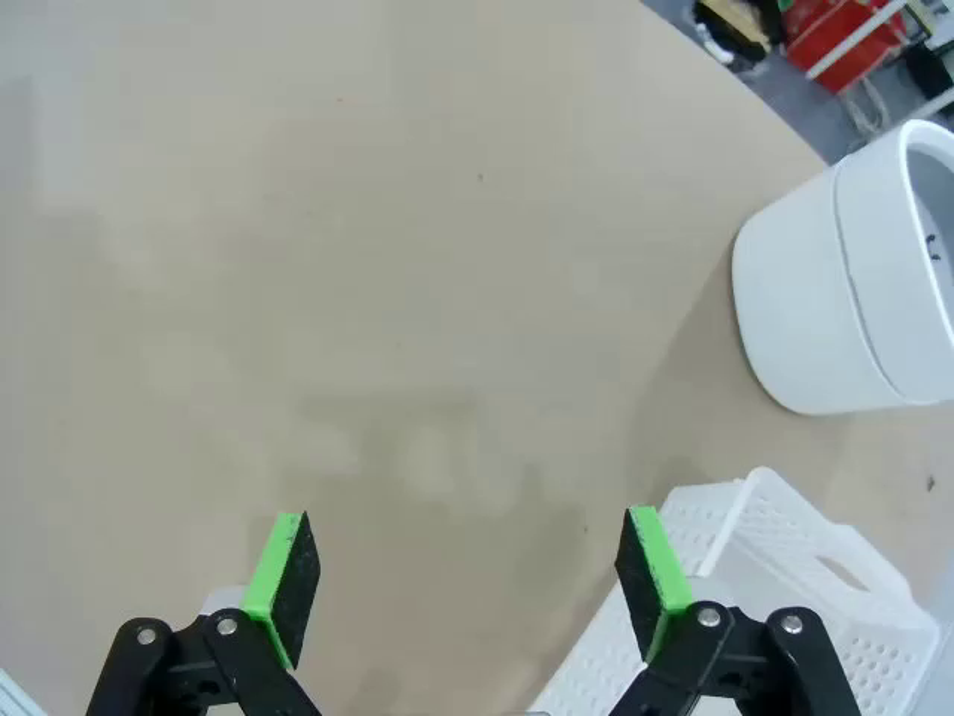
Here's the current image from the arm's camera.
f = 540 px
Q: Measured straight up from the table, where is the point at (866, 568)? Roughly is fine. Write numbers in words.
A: seven centimetres
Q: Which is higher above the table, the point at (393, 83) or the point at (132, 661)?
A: the point at (132, 661)
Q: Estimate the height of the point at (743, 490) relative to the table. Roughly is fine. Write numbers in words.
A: seven centimetres
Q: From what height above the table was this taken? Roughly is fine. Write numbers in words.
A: twenty-five centimetres
